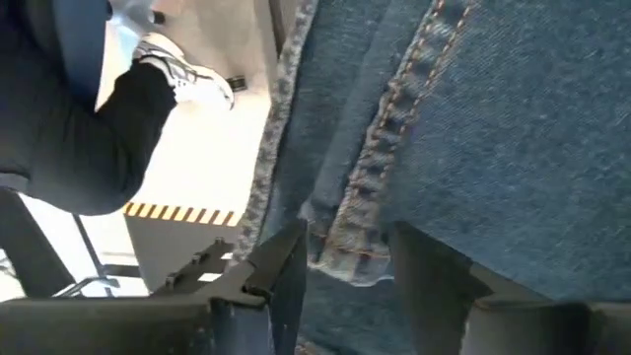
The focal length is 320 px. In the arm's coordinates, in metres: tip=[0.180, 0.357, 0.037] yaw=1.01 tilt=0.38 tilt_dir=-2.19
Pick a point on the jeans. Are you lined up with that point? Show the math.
Jeans: at (448, 126)
Where the gripper would land: (348, 230)
Offset right in the image ≈ 0.028 m
Offset up in the image ≈ 0.036 m
Image right, in the arm's axes = (cos(yaw), sin(yaw)) = (cos(1.01), sin(1.01)) = (0.532, 0.847)
Image up, in the arm's axes = (-sin(yaw), cos(yaw)) = (-0.847, 0.532)
Move = offset right * image right + offset up * image up = 0.028 * (0.532, 0.847) + 0.036 * (-0.847, 0.532) = (-0.016, 0.043) m
Target = tip + move = (0.180, 0.357) + (-0.016, 0.043) = (0.164, 0.400) m
Length of the move = sqrt((-0.016)^2 + 0.043^2) = 0.046 m
Lined up (within 0.02 m)? 0.046 >= 0.02, so no
